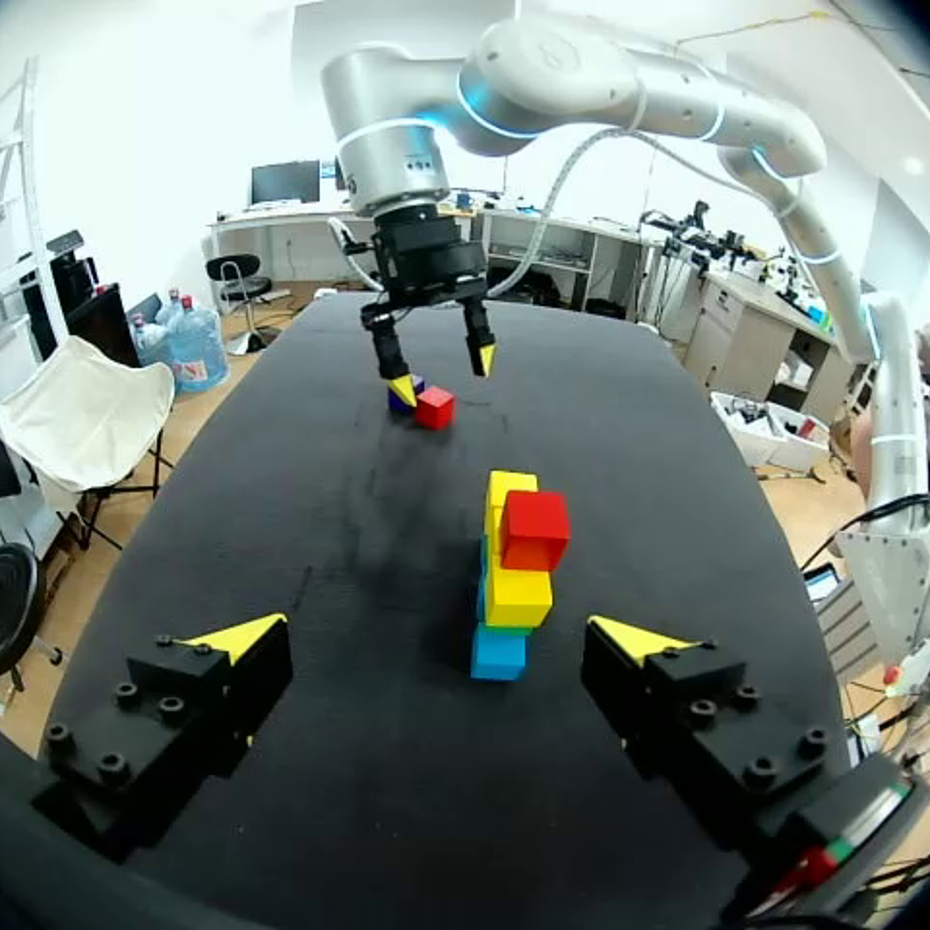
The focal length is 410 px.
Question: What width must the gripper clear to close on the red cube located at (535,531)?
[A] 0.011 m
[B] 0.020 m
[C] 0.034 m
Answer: C

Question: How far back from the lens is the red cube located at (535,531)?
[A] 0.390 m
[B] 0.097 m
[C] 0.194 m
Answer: C

